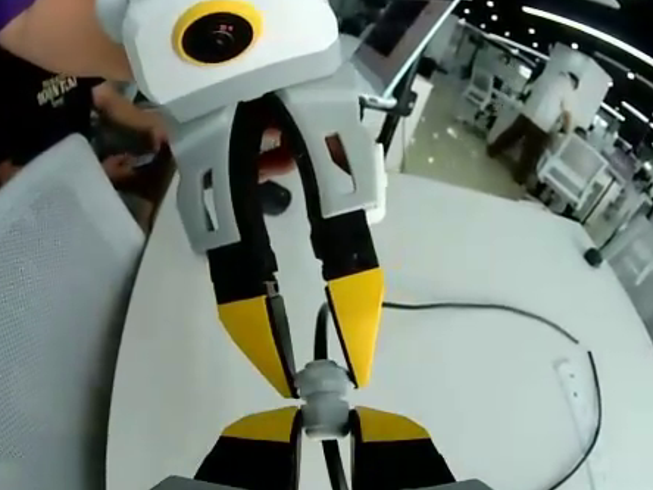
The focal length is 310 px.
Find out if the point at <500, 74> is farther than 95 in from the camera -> Yep.
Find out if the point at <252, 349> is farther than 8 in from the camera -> Nope.
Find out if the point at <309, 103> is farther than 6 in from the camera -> Nope.
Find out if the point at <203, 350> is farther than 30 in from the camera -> Nope.
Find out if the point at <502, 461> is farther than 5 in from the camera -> Yep.
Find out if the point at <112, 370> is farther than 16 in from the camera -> Nope.
